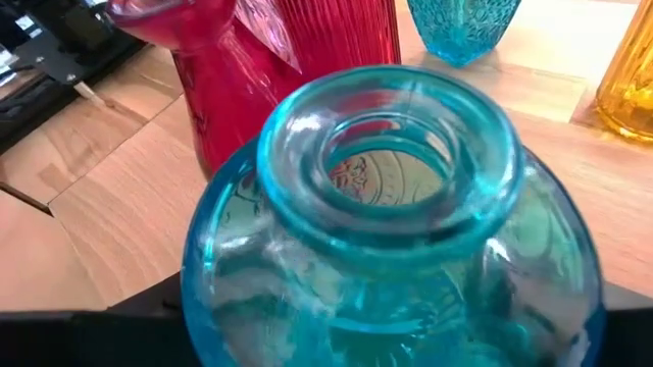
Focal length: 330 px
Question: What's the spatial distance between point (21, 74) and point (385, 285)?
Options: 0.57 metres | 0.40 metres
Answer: 0.57 metres

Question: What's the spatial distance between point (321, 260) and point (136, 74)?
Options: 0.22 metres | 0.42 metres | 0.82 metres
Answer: 0.42 metres

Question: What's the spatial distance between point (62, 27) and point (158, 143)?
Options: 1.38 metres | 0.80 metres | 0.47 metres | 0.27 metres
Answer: 0.27 metres

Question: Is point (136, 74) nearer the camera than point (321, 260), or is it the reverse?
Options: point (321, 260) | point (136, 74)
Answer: point (321, 260)

